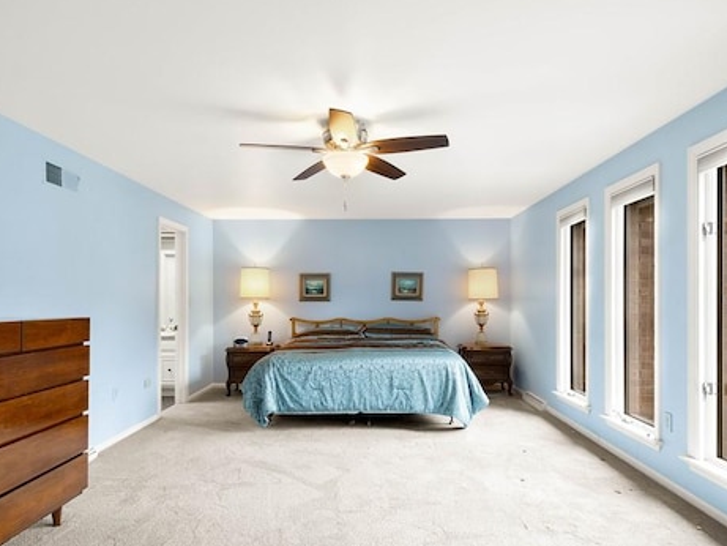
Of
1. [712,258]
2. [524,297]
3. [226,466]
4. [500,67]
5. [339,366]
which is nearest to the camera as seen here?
[500,67]

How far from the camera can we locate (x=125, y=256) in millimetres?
4453

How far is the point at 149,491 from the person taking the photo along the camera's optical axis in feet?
10.2

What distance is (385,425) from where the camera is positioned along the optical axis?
4.74m

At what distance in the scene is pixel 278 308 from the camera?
6.81 m

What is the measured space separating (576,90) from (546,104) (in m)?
0.21

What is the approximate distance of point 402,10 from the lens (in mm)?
1958

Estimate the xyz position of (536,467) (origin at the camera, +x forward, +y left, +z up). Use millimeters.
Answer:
(3491, -1226, -1378)

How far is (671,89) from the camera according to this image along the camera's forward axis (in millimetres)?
2665

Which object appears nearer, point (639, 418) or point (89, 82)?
point (89, 82)

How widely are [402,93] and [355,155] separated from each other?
558 mm

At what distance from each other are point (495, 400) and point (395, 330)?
58.7 inches

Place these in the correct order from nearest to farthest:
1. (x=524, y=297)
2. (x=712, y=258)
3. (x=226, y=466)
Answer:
(x=712, y=258) < (x=226, y=466) < (x=524, y=297)

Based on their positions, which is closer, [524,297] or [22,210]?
[22,210]

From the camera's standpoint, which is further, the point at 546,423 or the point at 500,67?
the point at 546,423

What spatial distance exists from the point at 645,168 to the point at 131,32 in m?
3.17

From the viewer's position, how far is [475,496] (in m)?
2.99

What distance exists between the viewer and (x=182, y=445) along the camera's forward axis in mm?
4095

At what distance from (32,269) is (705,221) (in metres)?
4.11

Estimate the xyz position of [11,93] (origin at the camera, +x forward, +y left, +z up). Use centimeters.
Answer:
(273, 188, 95)

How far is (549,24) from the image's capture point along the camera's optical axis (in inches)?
80.7

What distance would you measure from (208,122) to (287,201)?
2.46 metres

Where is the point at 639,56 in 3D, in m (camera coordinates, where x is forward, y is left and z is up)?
(2.30, -1.26, 0.99)
